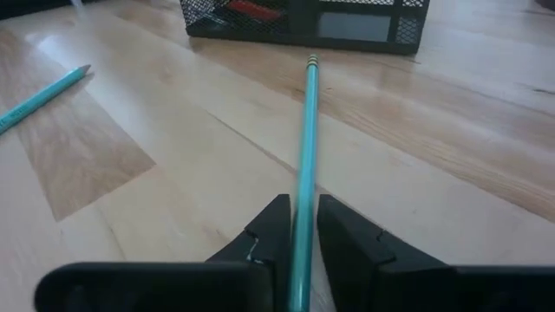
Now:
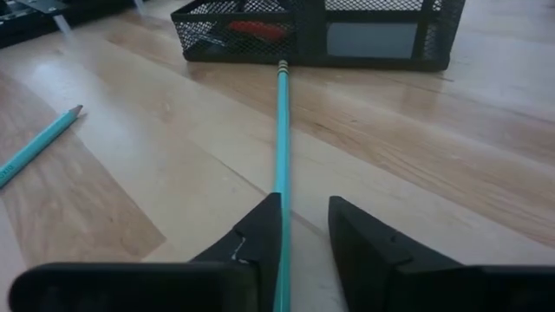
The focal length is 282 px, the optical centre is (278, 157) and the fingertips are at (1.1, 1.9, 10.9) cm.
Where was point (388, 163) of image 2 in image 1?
[352, 120]
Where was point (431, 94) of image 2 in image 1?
[404, 74]
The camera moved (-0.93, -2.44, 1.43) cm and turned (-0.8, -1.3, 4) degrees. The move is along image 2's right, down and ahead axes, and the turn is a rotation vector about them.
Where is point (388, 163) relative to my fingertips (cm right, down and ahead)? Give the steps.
Same point in image 1: (352, 120)
Lens distortion: small
Without the rotation = (352, 120) rotated by (0.8, 1.3, -4) degrees = (356, 110)
Shift in y = 110 - 163 = -53 px
Pixels from centre = 110 - 157 = -47 px
Depth = (focal length · move down - pixels from centre · move ahead) / shift = (282 · (-2.44) - (-47) · 1.43) / (-53) = (-688.08 - (-67.21)) / (-53) = -620.87 / (-53) = 11.7 cm
Right of the camera = (x - centre x) · depth / focal length = (388 - 278) · 11.7 / 282 = 4.6 cm
Down from the camera = (y - centre y) · depth / focal length = (163 - 157) · 11.7 / 282 = 0.2 cm
From the fingertips = (right, down, depth) - fingertips = (4.6, 0.2, 11.7) - (1.1, 1.9, 10.9) = (3.5, -1.7, 0.8) cm
Would closing now pinch that exact spot? maybe
